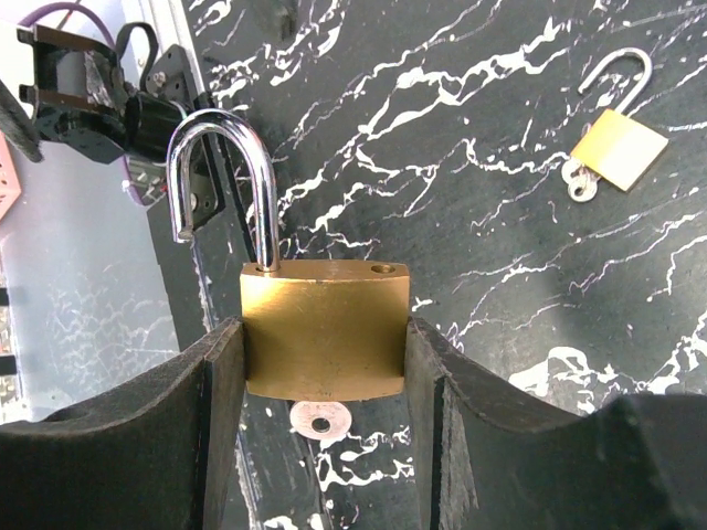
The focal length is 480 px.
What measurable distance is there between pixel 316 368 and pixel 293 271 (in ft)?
0.09

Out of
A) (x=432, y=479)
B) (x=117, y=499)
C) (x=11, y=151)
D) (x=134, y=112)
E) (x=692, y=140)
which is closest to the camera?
(x=117, y=499)

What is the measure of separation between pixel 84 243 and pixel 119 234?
82 mm

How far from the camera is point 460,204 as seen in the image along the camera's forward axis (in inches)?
12.41

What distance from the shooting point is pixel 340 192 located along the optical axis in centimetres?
37.1

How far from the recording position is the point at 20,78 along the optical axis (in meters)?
0.36

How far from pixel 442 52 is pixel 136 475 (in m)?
0.33

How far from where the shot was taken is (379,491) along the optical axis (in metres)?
0.34

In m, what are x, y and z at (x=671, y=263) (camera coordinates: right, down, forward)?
(0.165, -0.001, 0.248)

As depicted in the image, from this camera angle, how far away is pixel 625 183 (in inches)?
9.93

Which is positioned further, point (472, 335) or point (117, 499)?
point (472, 335)

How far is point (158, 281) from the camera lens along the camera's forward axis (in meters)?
0.50

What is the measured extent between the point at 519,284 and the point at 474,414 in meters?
0.24

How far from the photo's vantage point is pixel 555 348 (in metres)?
0.28

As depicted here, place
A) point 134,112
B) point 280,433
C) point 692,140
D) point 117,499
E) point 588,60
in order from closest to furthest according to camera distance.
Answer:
1. point 117,499
2. point 692,140
3. point 588,60
4. point 280,433
5. point 134,112

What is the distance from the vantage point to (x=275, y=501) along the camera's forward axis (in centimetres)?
38.9

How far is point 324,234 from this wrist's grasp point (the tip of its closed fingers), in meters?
0.23

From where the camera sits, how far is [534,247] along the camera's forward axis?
0.29 m

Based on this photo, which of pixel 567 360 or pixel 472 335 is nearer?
pixel 567 360

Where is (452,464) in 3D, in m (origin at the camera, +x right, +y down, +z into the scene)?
(0.015, 0.030, 0.073)

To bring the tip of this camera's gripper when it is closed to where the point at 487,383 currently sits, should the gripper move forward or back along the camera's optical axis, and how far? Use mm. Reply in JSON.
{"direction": "back", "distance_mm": 59}

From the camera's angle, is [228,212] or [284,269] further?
[228,212]

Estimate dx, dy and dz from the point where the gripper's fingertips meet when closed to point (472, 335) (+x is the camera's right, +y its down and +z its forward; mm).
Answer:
(84, 26, 156)

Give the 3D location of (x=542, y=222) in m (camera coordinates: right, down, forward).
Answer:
(0.113, -0.025, 0.285)

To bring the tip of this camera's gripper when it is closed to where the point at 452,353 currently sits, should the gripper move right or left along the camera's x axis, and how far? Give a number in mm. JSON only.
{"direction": "right", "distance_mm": 31}

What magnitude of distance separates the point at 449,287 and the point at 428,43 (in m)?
0.17

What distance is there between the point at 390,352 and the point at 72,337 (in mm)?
592
